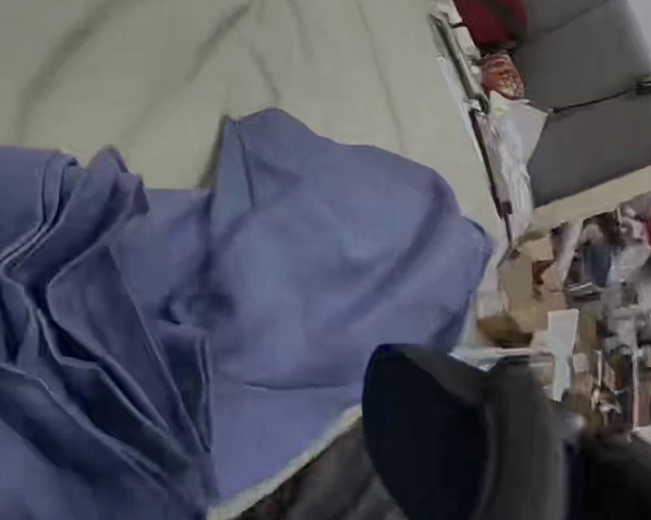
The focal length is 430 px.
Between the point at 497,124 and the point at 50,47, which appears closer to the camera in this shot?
the point at 50,47

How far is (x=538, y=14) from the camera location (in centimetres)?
75.1

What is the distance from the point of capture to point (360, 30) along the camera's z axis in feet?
1.239

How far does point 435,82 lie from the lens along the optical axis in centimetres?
52.3

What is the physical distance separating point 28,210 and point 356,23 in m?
0.358

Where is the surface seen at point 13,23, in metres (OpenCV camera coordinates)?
(-0.122, -0.093, 0.120)

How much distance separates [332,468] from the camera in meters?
0.311

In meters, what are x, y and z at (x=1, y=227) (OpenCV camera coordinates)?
(-0.101, -0.006, 0.109)

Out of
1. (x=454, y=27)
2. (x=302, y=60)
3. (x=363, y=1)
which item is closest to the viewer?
(x=302, y=60)

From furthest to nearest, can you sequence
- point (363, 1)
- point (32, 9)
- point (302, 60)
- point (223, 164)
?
point (363, 1) > point (302, 60) > point (223, 164) > point (32, 9)

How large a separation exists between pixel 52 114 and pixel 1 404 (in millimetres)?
111

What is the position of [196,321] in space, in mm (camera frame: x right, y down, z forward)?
(-49, 26, 166)

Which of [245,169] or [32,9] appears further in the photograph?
[245,169]

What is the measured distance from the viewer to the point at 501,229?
0.623 m

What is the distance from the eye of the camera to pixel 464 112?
0.596 m

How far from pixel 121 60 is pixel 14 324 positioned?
12.7 cm

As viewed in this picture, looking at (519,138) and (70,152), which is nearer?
(70,152)

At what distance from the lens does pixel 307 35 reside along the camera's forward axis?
0.971 feet

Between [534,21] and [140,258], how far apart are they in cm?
92.5

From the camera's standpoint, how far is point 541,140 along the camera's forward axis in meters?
0.828

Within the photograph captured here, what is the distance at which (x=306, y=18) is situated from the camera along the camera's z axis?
0.301m

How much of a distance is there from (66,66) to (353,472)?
1.081ft

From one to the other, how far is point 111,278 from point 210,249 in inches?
1.94
